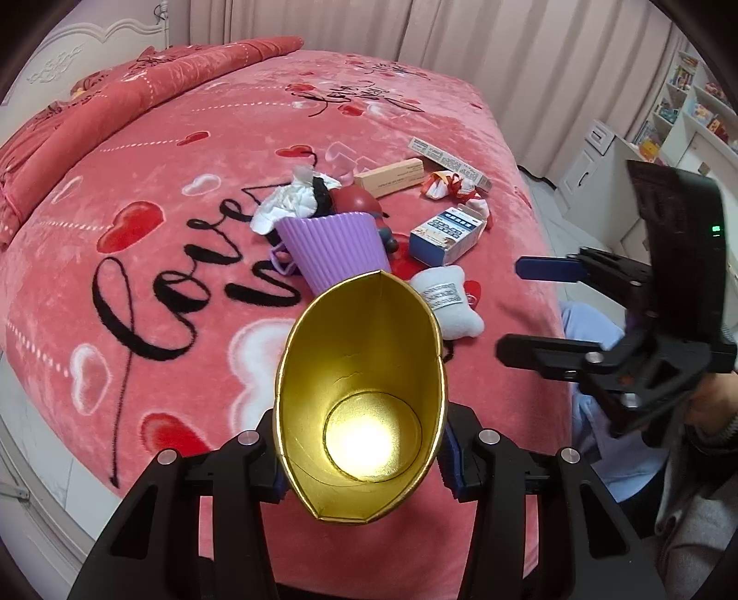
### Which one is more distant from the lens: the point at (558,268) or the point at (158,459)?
The point at (558,268) is farther.

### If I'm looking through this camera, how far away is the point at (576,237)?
I'd estimate 1366 mm.

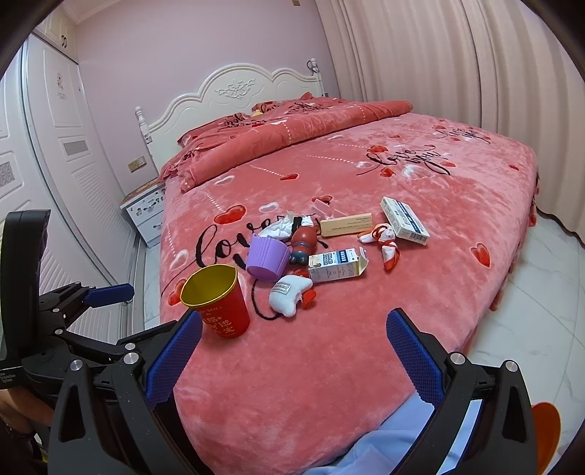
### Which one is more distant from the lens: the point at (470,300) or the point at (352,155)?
The point at (352,155) is farther.

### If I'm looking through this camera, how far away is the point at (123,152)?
I'd estimate 1453 mm.

